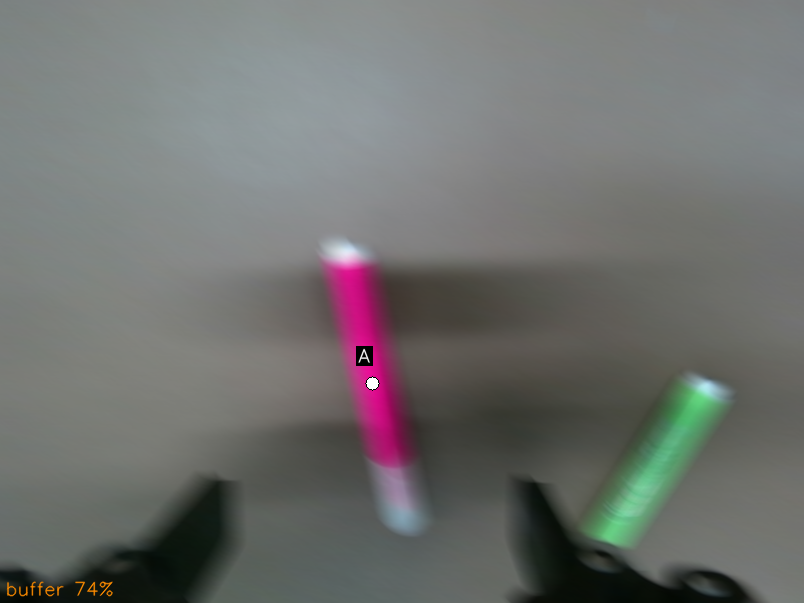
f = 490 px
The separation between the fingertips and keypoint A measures 5.2 cm.
